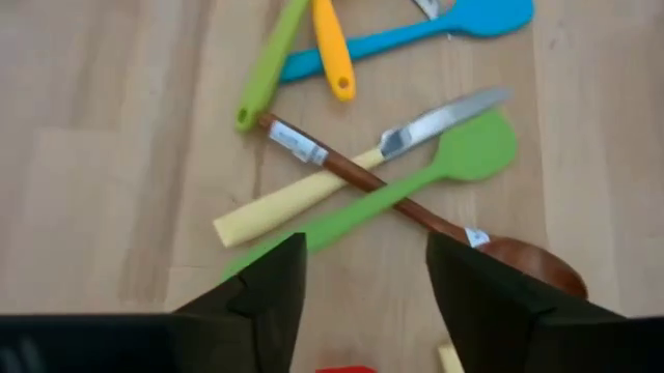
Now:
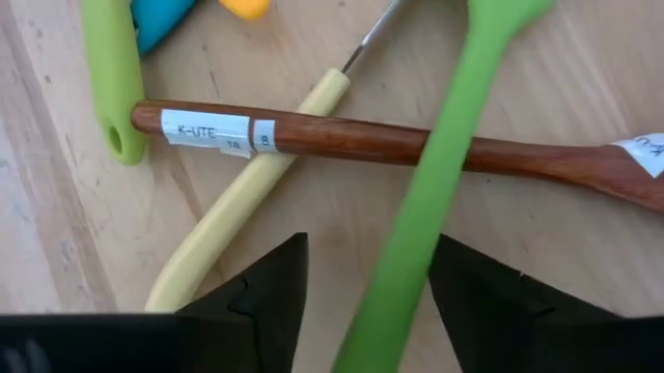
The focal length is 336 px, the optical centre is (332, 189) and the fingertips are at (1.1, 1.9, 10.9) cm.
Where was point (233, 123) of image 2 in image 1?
[308, 144]
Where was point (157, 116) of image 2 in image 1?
[273, 120]
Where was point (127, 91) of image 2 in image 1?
[264, 99]
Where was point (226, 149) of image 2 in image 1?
[295, 153]
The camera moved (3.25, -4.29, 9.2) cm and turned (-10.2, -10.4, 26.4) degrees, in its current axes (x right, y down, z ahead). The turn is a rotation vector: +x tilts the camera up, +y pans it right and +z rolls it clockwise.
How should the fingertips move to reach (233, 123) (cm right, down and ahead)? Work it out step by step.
In image 1: (308, 144)
Lens distortion: small
With the camera's turn undone = (308, 144) rotated by (10.2, 10.4, -26.4) degrees = (335, 85)
Parallax in x = 335 - 233 = 102 px
Pixels from centre = 335 - 332 = 3 px
Depth = (focal length * move right - pixels from centre * move ahead) / parallax = (336 * 3.25 - 3 * 9.2) / 102 = (1092 - 27.6) / 102 = 1064.4 / 102 = 10.4 cm
Right of the camera = (x - centre x) * depth / focal length = (233 - 332) * 10.4 / 336 = -3.1 cm
Down from the camera = (y - centre y) * depth / focal length = (123 - 189) * 10.4 / 336 = -2.0 cm
Offset = (right, down, depth) - fingertips = (-3.1, -2.0, 10.4) - (1.1, 1.9, 10.9) = (-4.2, -3.9, -0.5) cm
Between the fingers? no
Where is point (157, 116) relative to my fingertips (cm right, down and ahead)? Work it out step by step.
In image 1: (273, 120)
Lens distortion: small
With the camera's turn undone = (273, 120) rotated by (10.2, 10.4, -26.4) degrees = (293, 80)
Parallax in x = 293 - 157 = 136 px
Pixels from centre = 293 - 332 = -39 px
Depth = (focal length * move right - pixels from centre * move ahead) / parallax = (336 * 3.25 - (-39) * 9.2) / 136 = (1092 - (-358.8)) / 136 = 1450.8 / 136 = 10.7 cm
Right of the camera = (x - centre x) * depth / focal length = (157 - 332) * 10.7 / 336 = -5.6 cm
Down from the camera = (y - centre y) * depth / focal length = (116 - 189) * 10.7 / 336 = -2.3 cm
Offset = (right, down, depth) - fingertips = (-5.6, -2.3, 10.7) - (1.1, 1.9, 10.9) = (-6.7, -4.2, -0.2) cm
Between the fingers? no
